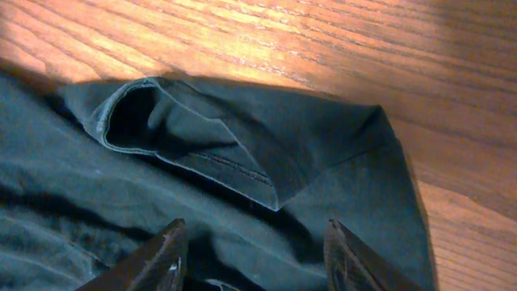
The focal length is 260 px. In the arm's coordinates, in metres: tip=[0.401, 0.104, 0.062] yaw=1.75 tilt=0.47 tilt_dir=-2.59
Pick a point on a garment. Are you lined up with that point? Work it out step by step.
Garment: at (289, 181)
Spot straight below the gripper: (273, 207)
Gap right in the image ~ 0.009 m
Gap up in the image ~ 0.014 m
Image right, in the arm's axes = (cos(yaw), sin(yaw)) = (cos(1.75), sin(1.75)) = (-0.178, 0.984)
Image up, in the arm's axes = (-sin(yaw), cos(yaw)) = (-0.984, -0.178)
Move = gap right * image right + gap up * image up = 0.009 * (-0.178, 0.984) + 0.014 * (-0.984, -0.178) = (-0.015, 0.006) m
Target = tip + move = (0.401, 0.104) + (-0.015, 0.006) = (0.386, 0.110) m
Distance to move = sqrt((-0.015)**2 + 0.006**2) = 0.016 m
Lined up (within 0.02 m)? 0.016 < 0.02, so yes
